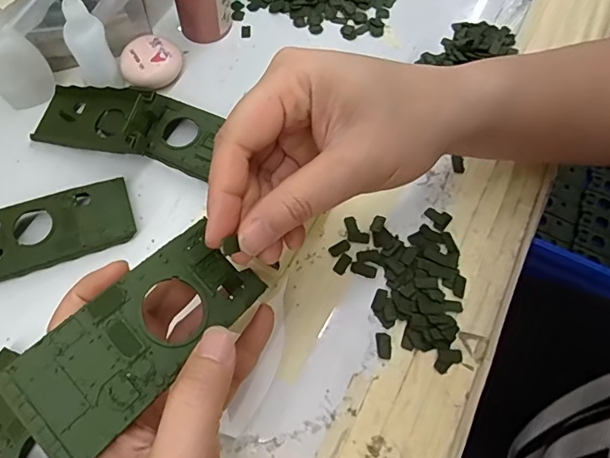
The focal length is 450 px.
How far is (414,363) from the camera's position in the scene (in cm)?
28.5

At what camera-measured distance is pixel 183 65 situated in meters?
0.353

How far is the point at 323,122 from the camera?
0.615ft

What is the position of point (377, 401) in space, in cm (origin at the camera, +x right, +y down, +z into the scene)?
(3.9, 9.7, 27.5)

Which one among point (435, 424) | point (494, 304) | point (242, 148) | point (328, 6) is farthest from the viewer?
point (328, 6)

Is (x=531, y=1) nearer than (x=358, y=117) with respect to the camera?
No

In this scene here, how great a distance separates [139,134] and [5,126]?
0.131 metres

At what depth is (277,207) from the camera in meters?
0.184

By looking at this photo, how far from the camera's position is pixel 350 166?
0.598 feet

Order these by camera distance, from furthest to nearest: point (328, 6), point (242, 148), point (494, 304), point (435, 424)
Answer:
point (328, 6)
point (494, 304)
point (435, 424)
point (242, 148)

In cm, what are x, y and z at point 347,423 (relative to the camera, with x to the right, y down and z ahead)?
(2.1, 10.8, 27.0)

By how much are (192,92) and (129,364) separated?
0.243 m

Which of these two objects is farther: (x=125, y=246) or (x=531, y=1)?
(x=531, y=1)

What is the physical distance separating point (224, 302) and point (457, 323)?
0.524ft

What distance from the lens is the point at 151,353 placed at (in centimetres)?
17.5

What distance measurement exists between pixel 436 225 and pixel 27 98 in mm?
319

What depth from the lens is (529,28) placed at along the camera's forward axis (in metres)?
0.386

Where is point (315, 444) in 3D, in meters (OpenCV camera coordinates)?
(0.004, 0.118, 0.264)

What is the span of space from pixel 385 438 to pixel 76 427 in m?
0.172

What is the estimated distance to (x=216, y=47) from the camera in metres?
0.372

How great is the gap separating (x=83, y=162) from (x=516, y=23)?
36.8 cm

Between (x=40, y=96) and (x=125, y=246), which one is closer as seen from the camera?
(x=125, y=246)

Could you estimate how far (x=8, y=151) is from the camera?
0.319 m
